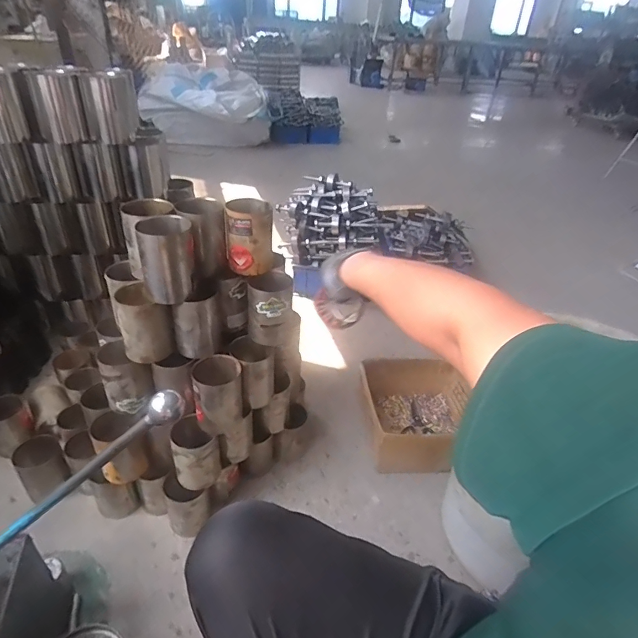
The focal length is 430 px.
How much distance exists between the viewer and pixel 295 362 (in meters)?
1.040

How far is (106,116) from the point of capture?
1148 millimetres

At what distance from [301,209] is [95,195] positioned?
0.689 m

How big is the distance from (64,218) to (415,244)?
1241mm

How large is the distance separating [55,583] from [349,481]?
63.4 centimetres

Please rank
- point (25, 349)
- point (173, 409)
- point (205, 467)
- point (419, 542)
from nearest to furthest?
1. point (173, 409)
2. point (205, 467)
3. point (419, 542)
4. point (25, 349)

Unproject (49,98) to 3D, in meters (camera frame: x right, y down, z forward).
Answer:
(-0.688, -0.562, 1.107)

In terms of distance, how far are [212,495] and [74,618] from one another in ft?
0.996

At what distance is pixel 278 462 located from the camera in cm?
110.3

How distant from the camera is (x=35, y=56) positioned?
5.882 feet

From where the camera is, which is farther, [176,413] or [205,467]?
[205,467]

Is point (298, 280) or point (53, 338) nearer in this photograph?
point (53, 338)

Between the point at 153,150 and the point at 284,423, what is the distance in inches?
33.47

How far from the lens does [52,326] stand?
54.30 inches

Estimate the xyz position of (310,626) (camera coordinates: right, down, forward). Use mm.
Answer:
(-8, 299, 422)

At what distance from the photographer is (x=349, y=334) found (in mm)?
1429

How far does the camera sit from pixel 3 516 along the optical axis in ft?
3.048

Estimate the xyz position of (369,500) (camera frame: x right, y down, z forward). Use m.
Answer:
(0.122, 0.436, 1.041)

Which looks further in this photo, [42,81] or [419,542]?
[42,81]

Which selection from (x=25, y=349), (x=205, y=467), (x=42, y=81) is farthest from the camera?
(x=25, y=349)

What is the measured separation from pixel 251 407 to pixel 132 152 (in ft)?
2.628

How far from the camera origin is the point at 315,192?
1.687 m
